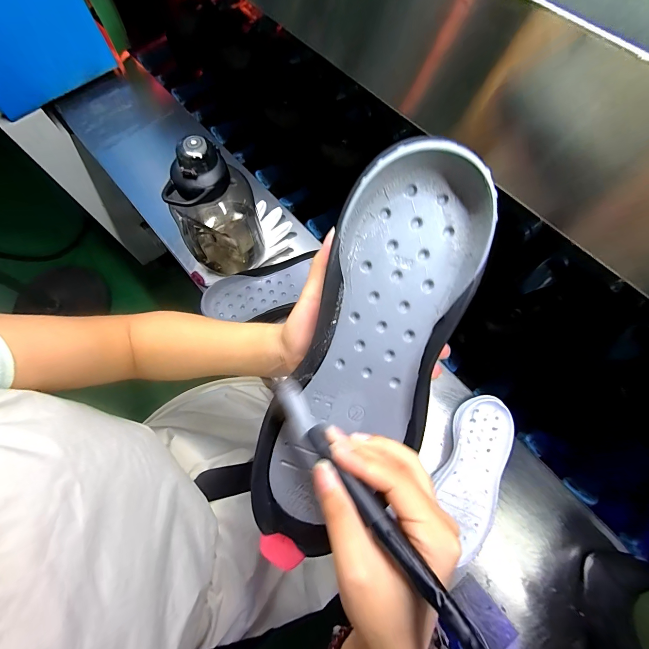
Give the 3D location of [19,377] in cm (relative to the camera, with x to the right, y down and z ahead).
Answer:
(-20.3, 3.5, 19.4)

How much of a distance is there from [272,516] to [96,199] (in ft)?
3.65

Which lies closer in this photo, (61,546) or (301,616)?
(61,546)

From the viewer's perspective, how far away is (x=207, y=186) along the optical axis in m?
0.41

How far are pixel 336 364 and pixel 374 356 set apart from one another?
30mm

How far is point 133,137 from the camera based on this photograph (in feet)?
2.31

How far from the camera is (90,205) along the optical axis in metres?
0.96

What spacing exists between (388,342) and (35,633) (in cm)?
23.4

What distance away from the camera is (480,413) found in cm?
46.6

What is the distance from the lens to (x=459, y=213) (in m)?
0.21

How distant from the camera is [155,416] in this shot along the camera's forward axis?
0.44 m

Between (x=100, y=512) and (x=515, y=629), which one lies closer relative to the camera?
(x=100, y=512)

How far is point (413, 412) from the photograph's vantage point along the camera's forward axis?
235 millimetres

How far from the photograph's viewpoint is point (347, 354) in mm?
239

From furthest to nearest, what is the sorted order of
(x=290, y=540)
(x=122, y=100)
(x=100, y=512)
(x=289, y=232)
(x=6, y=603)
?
(x=122, y=100)
(x=289, y=232)
(x=290, y=540)
(x=100, y=512)
(x=6, y=603)

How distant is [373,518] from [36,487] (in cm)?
17.2

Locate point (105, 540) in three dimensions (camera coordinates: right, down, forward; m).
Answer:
(-0.125, 0.123, 0.164)

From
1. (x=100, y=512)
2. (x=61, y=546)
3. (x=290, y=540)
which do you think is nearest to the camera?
(x=61, y=546)

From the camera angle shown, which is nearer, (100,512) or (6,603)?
(6,603)

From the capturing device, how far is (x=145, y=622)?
0.567 ft

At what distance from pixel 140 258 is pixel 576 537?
1.49 metres

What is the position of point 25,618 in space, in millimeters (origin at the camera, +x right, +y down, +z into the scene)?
(-124, 122, 117)

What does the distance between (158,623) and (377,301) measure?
0.850 ft
